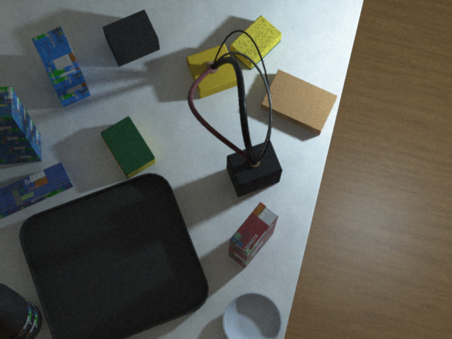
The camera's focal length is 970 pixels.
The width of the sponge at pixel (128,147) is 0.07 meters.
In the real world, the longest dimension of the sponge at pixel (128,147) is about 0.11 meters.
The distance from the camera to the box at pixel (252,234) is 1.76 meters.
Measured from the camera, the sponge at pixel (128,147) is 1.94 meters away.
